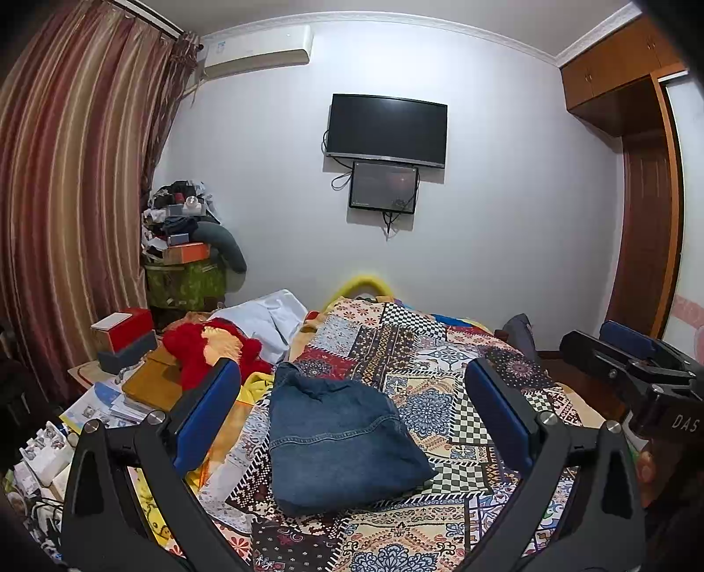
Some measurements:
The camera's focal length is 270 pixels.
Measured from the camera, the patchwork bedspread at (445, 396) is 0.529 meters away.
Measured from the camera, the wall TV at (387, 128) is 1.457 meters away.
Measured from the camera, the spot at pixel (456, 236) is 1.642 meters away.
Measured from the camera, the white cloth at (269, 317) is 1.037 meters away.
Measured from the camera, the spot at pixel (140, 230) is 1.325 meters away.
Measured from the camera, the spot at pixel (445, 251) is 1.674 meters away.
